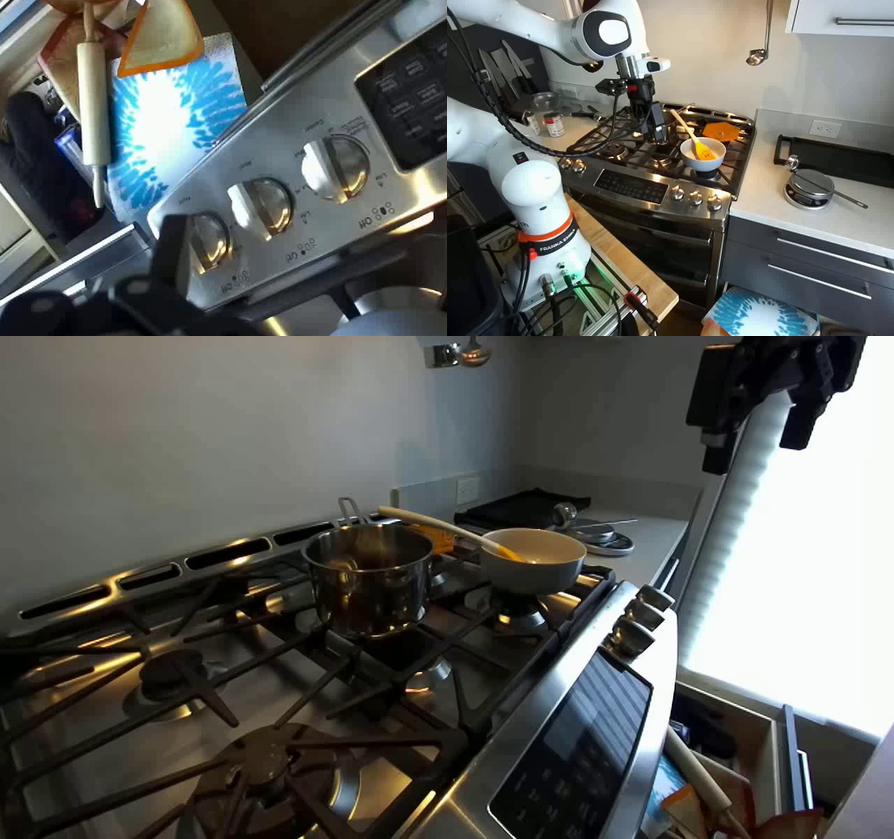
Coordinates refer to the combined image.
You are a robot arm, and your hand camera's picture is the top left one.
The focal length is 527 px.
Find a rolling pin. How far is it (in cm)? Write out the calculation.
Pixel: (95, 102)
Endpoints: (89, 4), (98, 207)
Span in pixels = √((98 − 89)² + (207 − 4)²) = 203 px
True span ≈ 46.9 cm
Depth = focal length × true span ÷ span in pixels = 527 × 46.9 ÷ 203 = 121.8 cm
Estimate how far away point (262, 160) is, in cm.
45.9
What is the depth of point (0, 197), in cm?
139.6
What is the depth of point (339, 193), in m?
0.42
